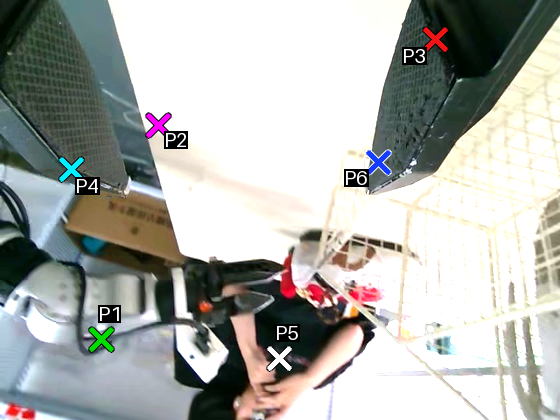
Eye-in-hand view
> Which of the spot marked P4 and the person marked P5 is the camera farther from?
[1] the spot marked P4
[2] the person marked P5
[2]
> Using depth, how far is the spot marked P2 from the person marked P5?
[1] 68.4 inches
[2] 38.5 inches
[2]
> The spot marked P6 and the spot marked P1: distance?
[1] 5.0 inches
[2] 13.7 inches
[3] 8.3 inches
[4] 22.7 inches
[2]
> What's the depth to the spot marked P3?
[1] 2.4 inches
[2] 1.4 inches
[1]
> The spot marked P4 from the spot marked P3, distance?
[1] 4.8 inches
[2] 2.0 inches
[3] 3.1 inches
[3]
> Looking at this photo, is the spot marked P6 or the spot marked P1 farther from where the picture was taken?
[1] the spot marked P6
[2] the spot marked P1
[2]
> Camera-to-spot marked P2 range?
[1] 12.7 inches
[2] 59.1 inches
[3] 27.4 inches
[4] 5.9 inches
[1]
